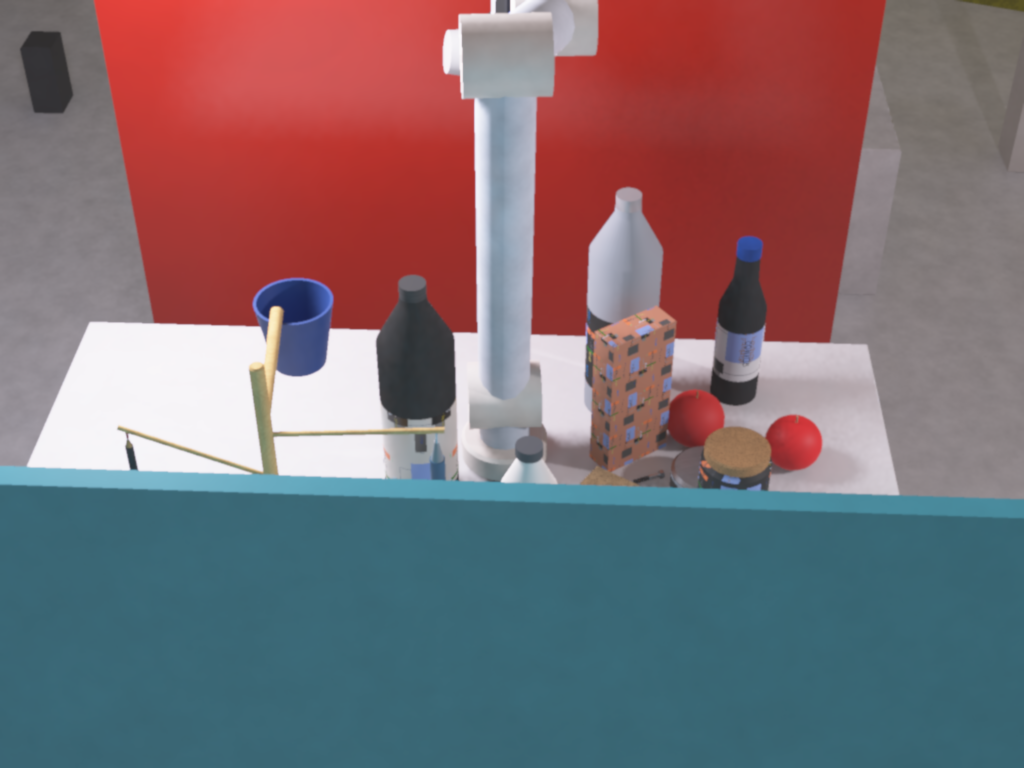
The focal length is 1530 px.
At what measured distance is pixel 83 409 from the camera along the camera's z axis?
1966mm

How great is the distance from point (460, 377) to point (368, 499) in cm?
90.6

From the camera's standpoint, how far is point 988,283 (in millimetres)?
3639

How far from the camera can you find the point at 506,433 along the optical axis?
6.022ft

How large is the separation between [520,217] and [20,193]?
8.875 feet

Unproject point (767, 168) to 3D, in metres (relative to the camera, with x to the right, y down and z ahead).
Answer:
(0.373, -0.315, 2.238)

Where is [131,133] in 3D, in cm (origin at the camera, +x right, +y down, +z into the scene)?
(-56.0, -36.8, 225.3)

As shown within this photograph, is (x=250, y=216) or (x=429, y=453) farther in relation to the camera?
(x=250, y=216)

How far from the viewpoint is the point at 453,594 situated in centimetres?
117.5

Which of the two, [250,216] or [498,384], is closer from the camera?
[498,384]

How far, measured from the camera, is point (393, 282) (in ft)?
7.874

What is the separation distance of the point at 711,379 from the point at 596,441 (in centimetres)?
20.8

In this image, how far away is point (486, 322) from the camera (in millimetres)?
1712

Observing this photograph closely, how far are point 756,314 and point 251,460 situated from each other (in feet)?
2.125

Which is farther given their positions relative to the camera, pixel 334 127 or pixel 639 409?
pixel 334 127

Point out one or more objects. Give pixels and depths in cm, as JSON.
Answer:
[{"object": "box", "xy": [631, 388], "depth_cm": 180.6}]

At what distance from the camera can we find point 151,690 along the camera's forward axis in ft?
4.152

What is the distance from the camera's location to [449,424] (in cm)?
174.0
